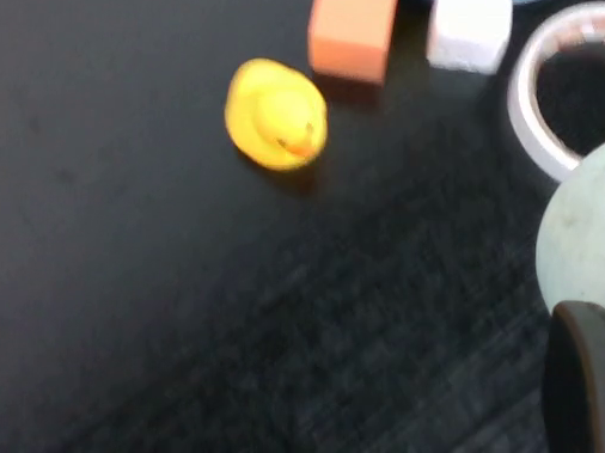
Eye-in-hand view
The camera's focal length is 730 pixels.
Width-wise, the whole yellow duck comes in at 4.9 cm.
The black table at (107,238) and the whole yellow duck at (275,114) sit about 9.6 cm from each other.
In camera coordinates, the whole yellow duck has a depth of 32.1 cm.
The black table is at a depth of 33.2 cm.
